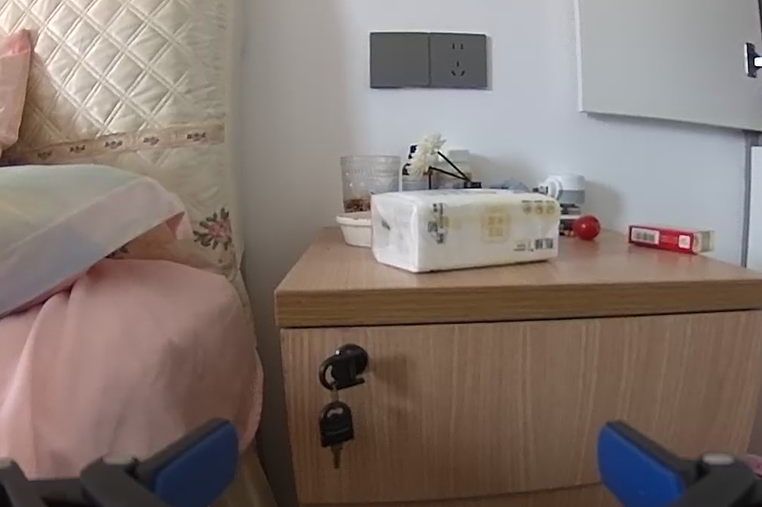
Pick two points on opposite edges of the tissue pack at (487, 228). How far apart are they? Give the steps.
Physical size ≈ 15.7 cm
Edges: (371, 233), (559, 226)
Size in pixels = √((559 − 371)² + (233 − 226)²) = 188 px
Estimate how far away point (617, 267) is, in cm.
44.2
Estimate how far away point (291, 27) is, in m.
0.73
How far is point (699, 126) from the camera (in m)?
0.81
